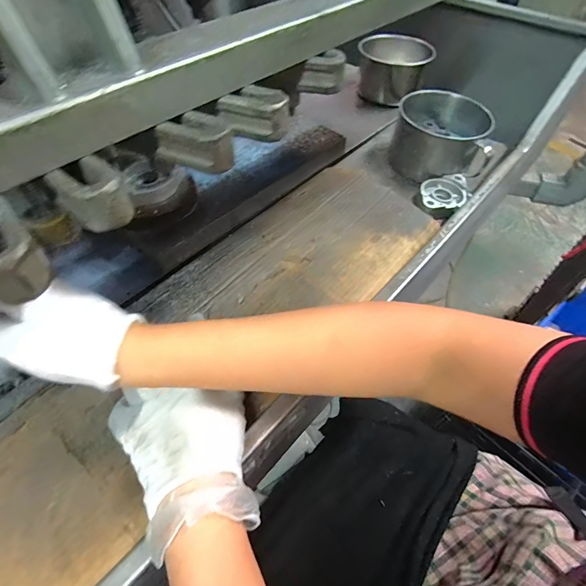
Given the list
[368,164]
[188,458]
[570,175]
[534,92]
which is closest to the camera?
[188,458]

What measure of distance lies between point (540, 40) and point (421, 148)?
472mm

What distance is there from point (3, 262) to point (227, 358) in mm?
136

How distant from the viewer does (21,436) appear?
1.025 ft

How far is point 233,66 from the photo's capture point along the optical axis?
0.832 feet

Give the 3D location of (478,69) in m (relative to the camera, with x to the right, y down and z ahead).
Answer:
(0.442, -0.533, 0.842)

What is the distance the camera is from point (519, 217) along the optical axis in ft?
5.975

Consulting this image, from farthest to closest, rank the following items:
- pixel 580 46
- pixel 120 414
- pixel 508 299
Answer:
pixel 508 299 > pixel 580 46 > pixel 120 414

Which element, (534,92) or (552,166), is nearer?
(534,92)

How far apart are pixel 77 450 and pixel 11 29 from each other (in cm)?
30.4

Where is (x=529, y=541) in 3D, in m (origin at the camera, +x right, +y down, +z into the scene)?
(0.255, 0.268, 0.381)

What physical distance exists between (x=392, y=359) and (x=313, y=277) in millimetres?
175

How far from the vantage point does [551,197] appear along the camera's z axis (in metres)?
0.960

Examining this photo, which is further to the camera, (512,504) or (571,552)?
(512,504)

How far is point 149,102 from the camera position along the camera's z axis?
0.224 meters

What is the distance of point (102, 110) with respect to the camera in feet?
0.673

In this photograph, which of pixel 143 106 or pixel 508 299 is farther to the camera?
pixel 508 299

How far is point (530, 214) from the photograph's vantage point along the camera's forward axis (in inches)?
71.91

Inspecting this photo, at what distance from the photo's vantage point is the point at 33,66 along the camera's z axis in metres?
0.181

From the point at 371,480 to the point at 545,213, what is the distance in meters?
1.847

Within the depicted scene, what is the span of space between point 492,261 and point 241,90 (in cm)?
163.0

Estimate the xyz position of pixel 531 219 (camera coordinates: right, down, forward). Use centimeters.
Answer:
(123.9, -38.0, 183.3)

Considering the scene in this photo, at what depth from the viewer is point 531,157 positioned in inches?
32.66
